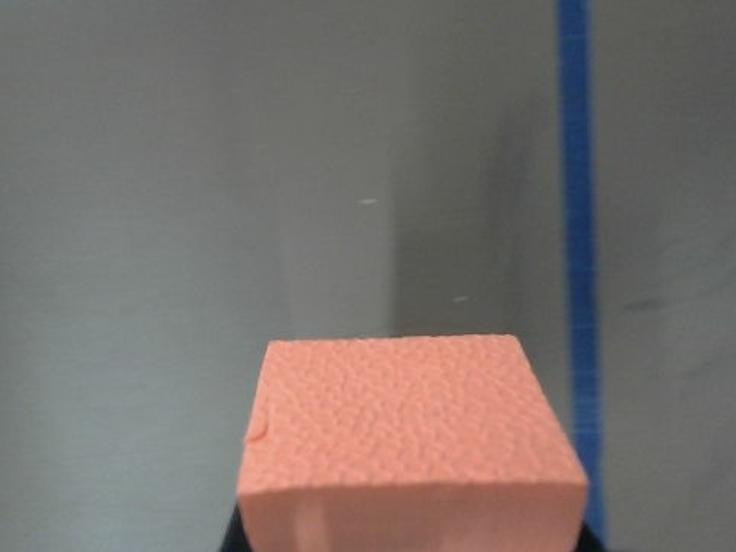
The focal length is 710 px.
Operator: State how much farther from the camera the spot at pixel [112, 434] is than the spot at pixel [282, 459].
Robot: ~12.1 cm
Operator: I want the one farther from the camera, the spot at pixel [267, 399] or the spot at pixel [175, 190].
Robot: The spot at pixel [175, 190]
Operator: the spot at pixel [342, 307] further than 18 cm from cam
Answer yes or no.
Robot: Yes
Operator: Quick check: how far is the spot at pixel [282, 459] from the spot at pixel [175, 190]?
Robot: ~13.0 cm
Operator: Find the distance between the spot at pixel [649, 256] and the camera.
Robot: ~23.4 cm
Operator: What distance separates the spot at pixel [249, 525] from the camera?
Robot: ~12.2 cm
